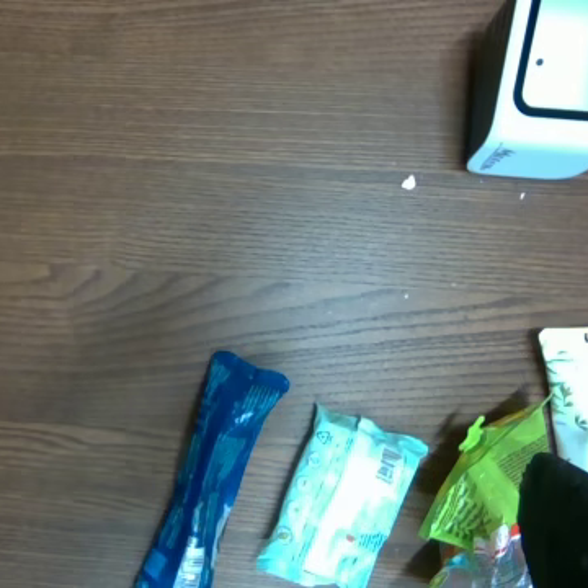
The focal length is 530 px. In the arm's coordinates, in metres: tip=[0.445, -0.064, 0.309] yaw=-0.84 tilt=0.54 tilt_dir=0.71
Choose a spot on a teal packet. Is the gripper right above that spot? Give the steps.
Teal packet: at (358, 463)
Spot straight below the gripper: (225, 377)
Error right in the image: about 0.094 m
Error up in the image: about -0.059 m
Image right, in the arm's axes = (cos(yaw), sin(yaw)) = (cos(-0.84), sin(-0.84)) = (0.667, -0.745)
Image up, in the arm's axes = (-sin(yaw), cos(yaw)) = (0.745, 0.667)
Move = error right * image right + error up * image up = 0.094 * (0.667, -0.745) + (-0.059) * (0.745, 0.667) = (0.019, -0.109) m
Target = tip + move = (0.445, -0.064) + (0.019, -0.109) = (0.464, -0.173) m
Distance to move = sqrt(0.019^2 + (-0.109)^2) = 0.111 m
Lined up (within 0.02 m)? 0.111 >= 0.02, so no
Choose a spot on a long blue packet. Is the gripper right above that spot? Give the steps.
Long blue packet: at (247, 389)
Spot straight below the gripper: (225, 377)
Error right in the image: about 0.015 m
Error up in the image: about -0.008 m
Image right, in the arm's axes = (cos(yaw), sin(yaw)) = (cos(-0.84), sin(-0.84)) = (0.667, -0.745)
Image up, in the arm's axes = (-sin(yaw), cos(yaw)) = (0.745, 0.667)
Move = error right * image right + error up * image up = 0.015 * (0.667, -0.745) + (-0.008) * (0.745, 0.667) = (0.004, -0.017) m
Target = tip + move = (0.445, -0.064) + (0.004, -0.017) = (0.449, -0.081) m
Distance to move = sqrt(0.004^2 + (-0.017)^2) = 0.017 m
Lined up (within 0.02 m)? 0.017 < 0.02, so yes
